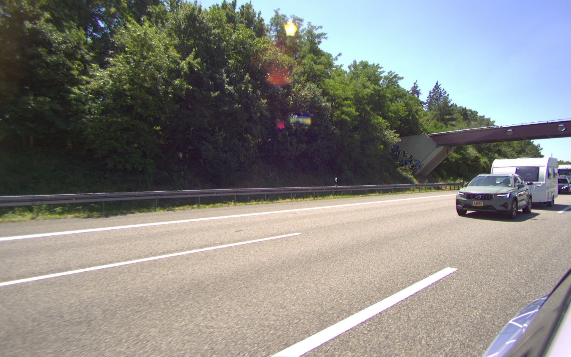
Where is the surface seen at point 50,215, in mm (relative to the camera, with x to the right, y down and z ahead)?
(-8038, 1341, 10269)

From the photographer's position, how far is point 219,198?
56.0 ft

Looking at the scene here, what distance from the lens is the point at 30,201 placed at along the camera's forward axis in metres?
9.88

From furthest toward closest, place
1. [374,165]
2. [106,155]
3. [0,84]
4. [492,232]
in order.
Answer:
[374,165]
[106,155]
[0,84]
[492,232]

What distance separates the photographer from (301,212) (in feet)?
37.8

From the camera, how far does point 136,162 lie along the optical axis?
15.9 metres

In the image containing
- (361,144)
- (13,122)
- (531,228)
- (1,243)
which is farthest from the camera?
(361,144)

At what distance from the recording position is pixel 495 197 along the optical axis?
10572 mm

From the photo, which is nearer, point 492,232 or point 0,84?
point 492,232

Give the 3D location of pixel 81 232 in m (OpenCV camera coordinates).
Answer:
(-5.08, 1.41, 7.48)

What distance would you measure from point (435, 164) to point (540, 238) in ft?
119

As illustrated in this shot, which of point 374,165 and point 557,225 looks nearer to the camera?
point 557,225

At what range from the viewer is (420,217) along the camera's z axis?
34.2 ft

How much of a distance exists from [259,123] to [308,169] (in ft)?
22.5

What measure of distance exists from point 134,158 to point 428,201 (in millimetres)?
16438

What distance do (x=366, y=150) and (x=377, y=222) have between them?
22774mm

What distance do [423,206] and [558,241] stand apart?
754cm

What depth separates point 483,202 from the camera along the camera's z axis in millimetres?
10750

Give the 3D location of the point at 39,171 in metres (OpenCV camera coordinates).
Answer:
(-11.41, -0.16, 13.94)

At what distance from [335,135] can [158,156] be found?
15.3m

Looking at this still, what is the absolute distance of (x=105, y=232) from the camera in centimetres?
765

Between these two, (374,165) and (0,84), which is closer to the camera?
(0,84)

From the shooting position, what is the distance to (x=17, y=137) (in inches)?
580
